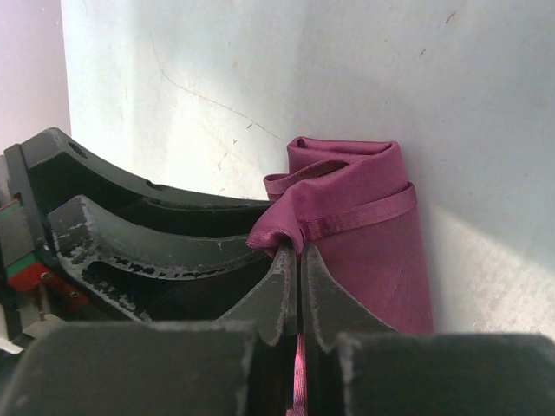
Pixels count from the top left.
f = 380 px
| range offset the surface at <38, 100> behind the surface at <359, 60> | 0.392 meters |
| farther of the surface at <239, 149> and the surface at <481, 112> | the surface at <239, 149> |
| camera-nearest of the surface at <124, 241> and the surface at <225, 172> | the surface at <124, 241> |
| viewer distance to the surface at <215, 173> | 0.271 meters |
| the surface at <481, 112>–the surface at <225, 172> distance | 0.171 meters |
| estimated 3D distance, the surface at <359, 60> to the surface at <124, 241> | 0.120 meters |
